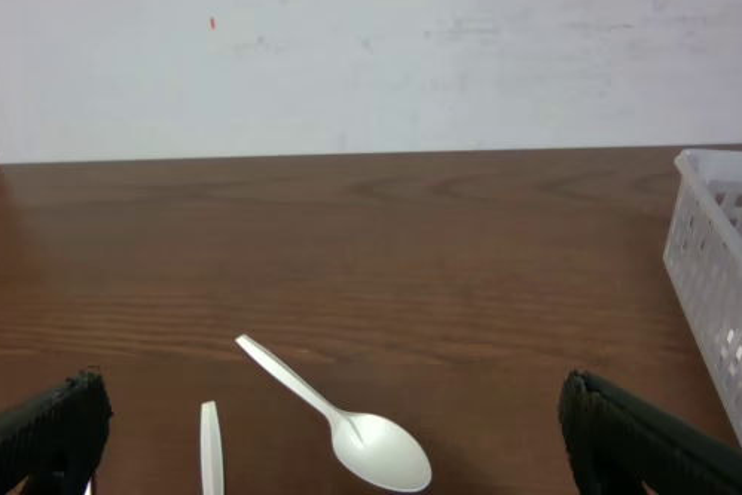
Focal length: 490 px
Is the basket located at <733, 244> less than 10 cm from the gripper's fingertips?
A) Yes B) No
=> B)
Is the spoon located at <379, 452> less than 30 cm from the gripper's fingertips?
A) Yes B) No
=> A)
